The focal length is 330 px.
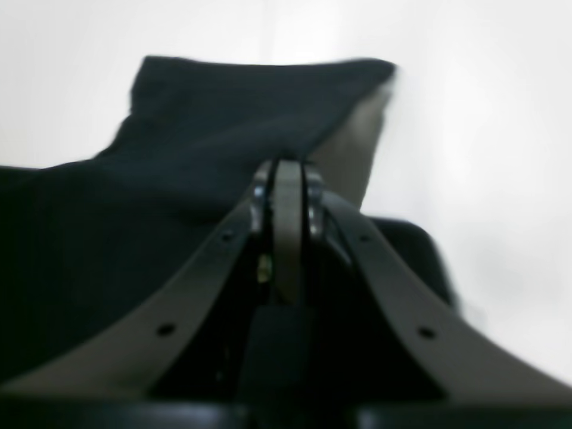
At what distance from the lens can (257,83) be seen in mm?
204

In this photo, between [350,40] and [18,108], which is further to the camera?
[18,108]

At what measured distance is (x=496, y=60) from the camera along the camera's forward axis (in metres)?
0.170

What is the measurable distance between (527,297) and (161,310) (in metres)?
0.172

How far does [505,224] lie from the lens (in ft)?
0.530

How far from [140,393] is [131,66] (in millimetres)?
265

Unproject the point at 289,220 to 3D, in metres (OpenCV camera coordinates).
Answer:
(0.001, 0.002, 0.096)

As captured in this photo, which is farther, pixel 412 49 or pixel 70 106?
pixel 70 106

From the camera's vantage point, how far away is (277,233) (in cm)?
9.5

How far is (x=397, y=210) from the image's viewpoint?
179 mm

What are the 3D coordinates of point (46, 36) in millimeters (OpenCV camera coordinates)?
(-206, -154, 284)

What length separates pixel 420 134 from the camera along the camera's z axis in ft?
0.587

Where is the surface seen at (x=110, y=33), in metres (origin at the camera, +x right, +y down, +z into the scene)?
(-0.138, -0.143, 0.260)

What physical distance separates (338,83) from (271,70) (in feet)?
0.150

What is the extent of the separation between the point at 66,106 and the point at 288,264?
267 mm

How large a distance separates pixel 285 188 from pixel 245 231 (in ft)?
0.069

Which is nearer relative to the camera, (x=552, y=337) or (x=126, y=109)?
(x=552, y=337)

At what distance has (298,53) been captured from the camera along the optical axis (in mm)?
206

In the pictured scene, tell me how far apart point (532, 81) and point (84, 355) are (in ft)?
0.704

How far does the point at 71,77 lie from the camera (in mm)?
269

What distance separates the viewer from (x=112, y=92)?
25.3 cm
